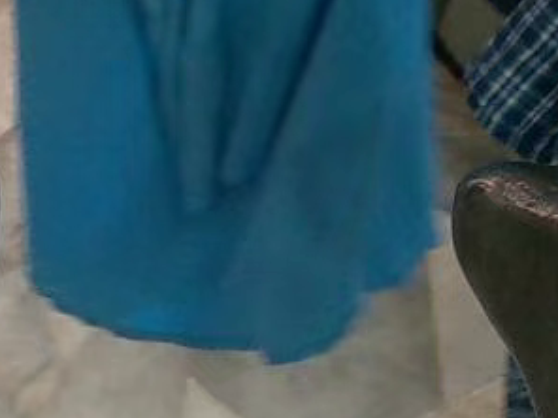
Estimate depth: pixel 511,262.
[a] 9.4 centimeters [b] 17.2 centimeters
[a] 9.4 centimeters

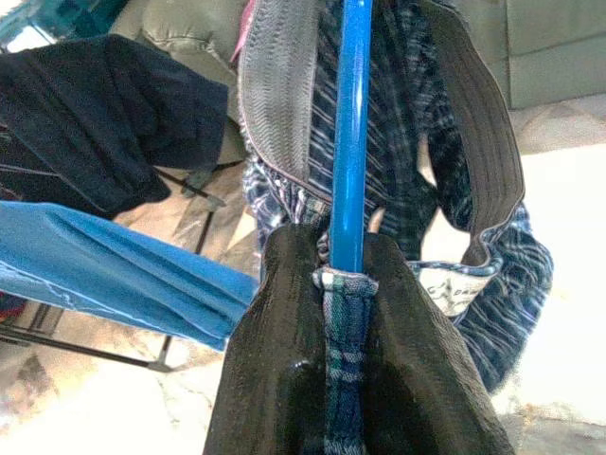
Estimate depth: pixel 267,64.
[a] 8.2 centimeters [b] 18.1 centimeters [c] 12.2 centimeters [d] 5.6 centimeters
[c] 12.2 centimeters

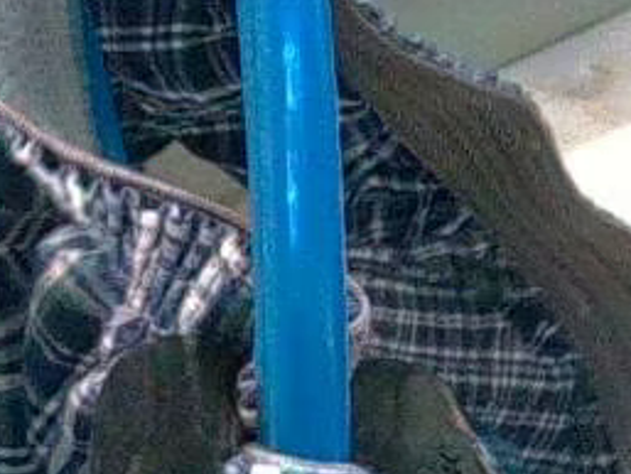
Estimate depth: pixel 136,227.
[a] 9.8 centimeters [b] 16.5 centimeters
[a] 9.8 centimeters

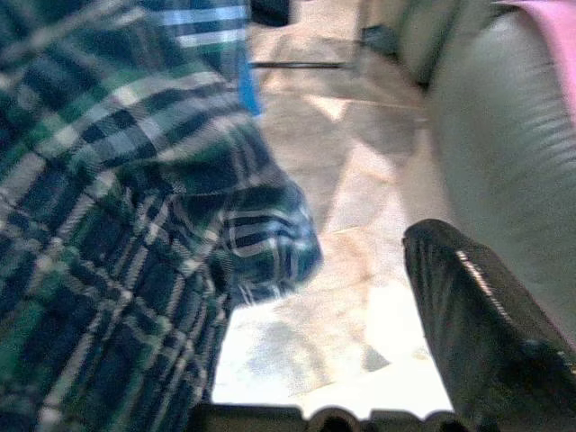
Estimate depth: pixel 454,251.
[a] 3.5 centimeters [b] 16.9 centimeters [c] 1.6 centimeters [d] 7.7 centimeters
[d] 7.7 centimeters

